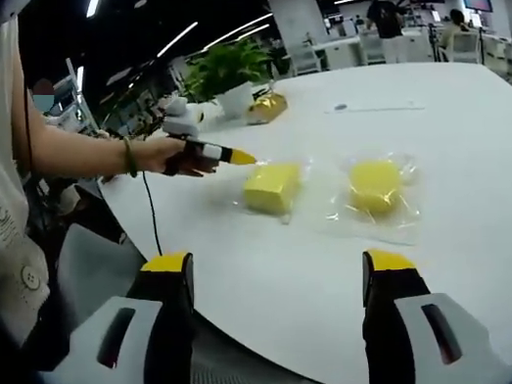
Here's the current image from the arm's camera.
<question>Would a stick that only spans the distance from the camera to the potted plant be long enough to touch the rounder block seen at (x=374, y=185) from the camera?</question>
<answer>Yes.</answer>
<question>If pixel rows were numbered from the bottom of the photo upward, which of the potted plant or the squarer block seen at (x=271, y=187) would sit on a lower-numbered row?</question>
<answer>The squarer block.</answer>
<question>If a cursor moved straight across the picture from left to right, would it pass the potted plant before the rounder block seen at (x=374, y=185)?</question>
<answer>Yes.</answer>
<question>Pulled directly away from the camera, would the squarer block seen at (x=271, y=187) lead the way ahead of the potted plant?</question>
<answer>No.</answer>
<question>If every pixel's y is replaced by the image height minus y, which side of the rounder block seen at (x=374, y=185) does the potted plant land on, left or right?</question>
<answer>Left.</answer>
